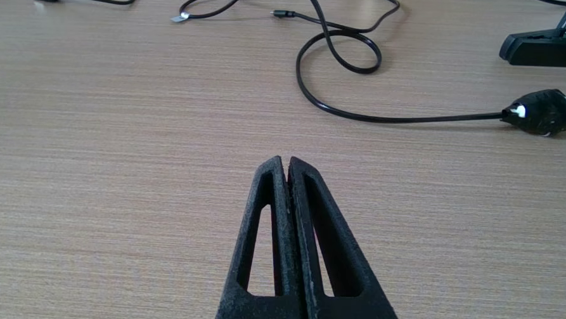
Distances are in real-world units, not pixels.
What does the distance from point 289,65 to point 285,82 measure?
25mm

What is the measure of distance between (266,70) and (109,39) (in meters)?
0.161

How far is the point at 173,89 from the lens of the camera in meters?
0.334

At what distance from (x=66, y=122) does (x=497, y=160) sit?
316mm

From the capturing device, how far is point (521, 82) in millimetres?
359

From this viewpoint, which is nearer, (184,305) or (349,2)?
(184,305)

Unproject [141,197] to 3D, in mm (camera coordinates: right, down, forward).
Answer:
(-90, 24, 251)

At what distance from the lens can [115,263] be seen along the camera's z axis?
0.707ft

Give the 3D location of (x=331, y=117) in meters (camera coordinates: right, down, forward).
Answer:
(0.036, -0.032, 0.317)

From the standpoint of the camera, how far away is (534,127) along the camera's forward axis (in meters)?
0.304

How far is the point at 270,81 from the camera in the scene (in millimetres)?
346

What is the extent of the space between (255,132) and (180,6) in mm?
213

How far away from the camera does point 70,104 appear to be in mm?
320

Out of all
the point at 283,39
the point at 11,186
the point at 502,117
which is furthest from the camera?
the point at 283,39

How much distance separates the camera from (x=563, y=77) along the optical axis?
0.367 metres

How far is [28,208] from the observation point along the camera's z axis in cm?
24.0

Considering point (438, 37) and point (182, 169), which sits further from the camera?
point (438, 37)

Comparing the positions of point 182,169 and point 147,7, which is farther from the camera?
point 147,7

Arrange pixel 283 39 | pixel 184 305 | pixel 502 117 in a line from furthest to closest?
pixel 283 39 > pixel 502 117 > pixel 184 305

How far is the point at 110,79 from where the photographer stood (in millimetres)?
343

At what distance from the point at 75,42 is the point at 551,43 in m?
0.428

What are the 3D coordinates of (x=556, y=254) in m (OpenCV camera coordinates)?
(0.154, 0.054, 0.238)

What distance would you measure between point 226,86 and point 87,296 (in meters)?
0.198
